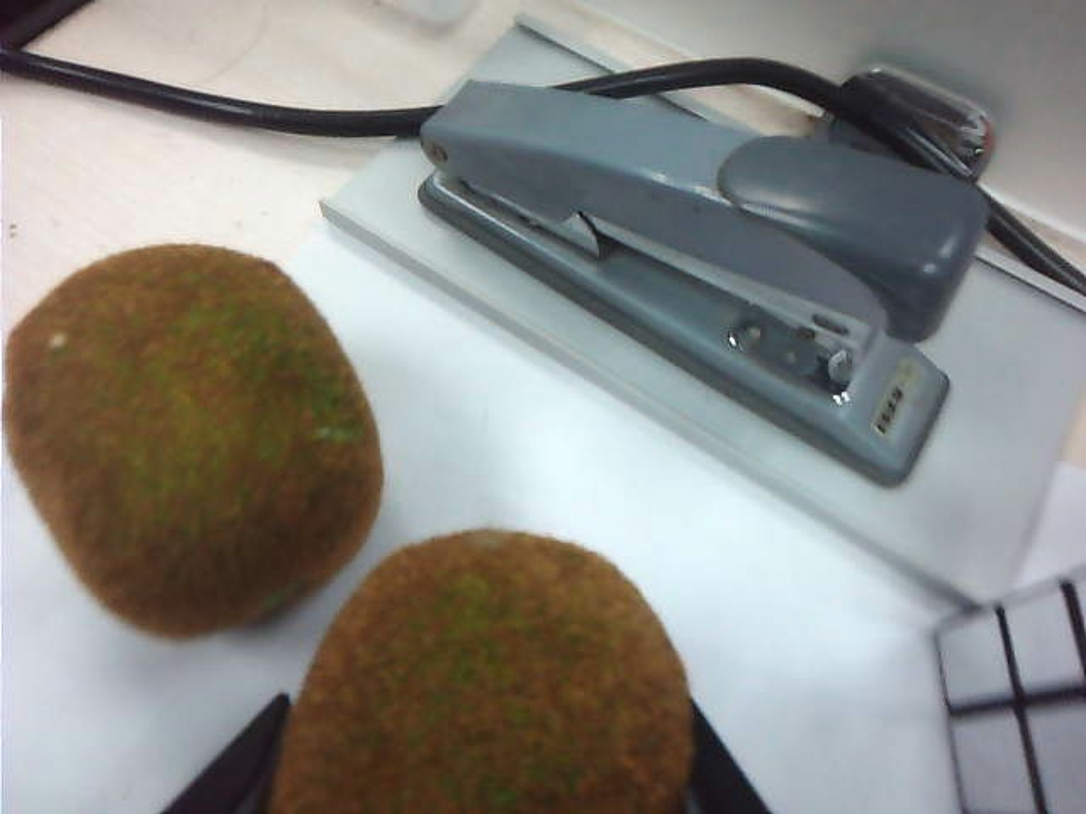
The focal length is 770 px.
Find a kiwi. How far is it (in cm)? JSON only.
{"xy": [484, 680], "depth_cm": 8.0}
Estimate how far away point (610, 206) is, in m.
0.165
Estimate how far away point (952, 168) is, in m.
0.197
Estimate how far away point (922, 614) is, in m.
0.165
